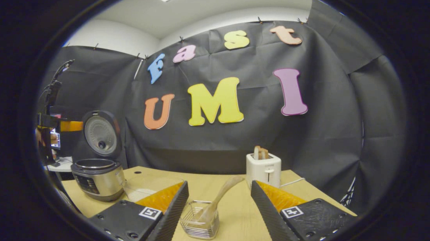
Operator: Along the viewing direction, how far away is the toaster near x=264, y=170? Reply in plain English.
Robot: 16.1 inches.
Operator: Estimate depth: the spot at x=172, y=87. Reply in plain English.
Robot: Close to 37.1 inches.
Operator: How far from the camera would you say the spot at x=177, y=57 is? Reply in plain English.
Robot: Roughly 39.9 inches.
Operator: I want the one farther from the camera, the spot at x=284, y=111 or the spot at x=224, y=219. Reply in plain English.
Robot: The spot at x=284, y=111 is the farther one.
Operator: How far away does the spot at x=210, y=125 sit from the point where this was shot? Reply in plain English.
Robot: It's 29.3 inches away.
